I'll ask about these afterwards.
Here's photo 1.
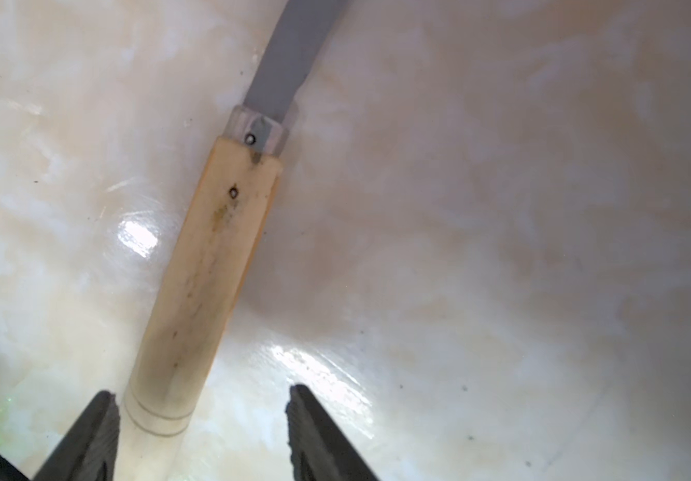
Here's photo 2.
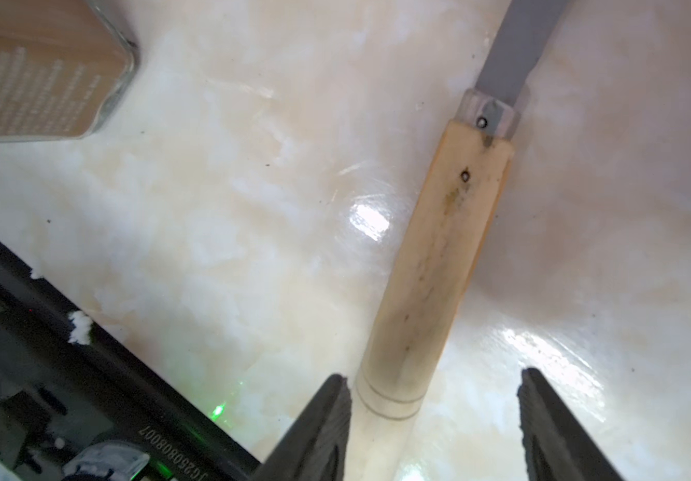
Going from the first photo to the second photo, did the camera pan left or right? left
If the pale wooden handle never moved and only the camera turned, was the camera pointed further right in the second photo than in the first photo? no
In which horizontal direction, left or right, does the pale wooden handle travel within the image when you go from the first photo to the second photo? right
